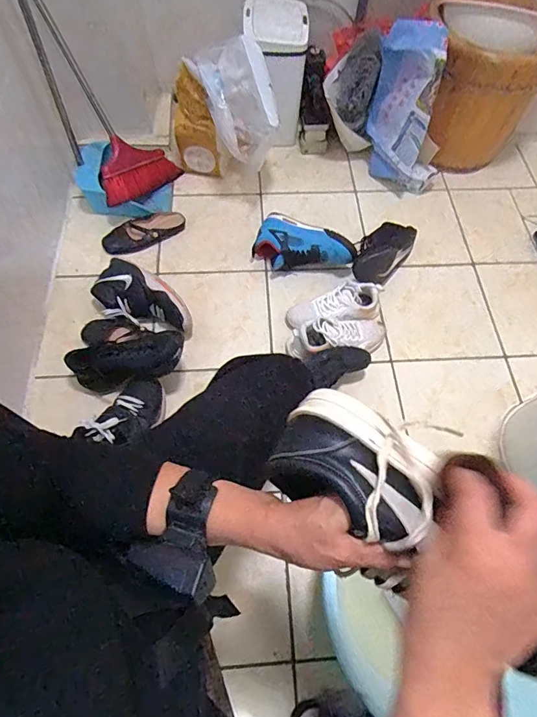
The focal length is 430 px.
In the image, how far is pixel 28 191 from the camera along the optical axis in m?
1.085

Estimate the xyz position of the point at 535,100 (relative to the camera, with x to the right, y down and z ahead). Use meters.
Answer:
(0.863, -0.833, 1.353)

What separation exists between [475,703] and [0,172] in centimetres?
124.2

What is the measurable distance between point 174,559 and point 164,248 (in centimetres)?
102.7

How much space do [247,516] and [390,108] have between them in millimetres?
1262

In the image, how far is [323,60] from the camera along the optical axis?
50.26 inches

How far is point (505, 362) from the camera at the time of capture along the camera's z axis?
108.5cm

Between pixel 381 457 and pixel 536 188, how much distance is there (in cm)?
142.1

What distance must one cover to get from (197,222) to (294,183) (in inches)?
13.38

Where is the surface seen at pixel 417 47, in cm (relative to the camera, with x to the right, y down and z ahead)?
(37.2, -77.5, 104.4)

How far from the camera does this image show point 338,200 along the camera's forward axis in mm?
1281

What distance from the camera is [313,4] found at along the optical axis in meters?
1.176

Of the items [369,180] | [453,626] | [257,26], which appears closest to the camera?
[453,626]

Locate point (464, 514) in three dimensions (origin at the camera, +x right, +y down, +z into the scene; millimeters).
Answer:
(124, 99, 271)

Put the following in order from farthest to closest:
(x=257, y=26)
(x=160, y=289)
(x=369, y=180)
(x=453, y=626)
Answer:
(x=369, y=180), (x=257, y=26), (x=160, y=289), (x=453, y=626)

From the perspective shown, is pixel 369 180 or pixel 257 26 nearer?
pixel 257 26

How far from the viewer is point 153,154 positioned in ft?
4.272

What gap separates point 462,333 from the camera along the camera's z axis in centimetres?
112.9

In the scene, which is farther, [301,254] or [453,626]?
[301,254]

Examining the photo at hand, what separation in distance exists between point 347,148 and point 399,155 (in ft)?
0.704

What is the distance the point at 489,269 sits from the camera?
1207 millimetres

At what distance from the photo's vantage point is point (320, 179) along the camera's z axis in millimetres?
1374

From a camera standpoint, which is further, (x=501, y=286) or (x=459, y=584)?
(x=501, y=286)
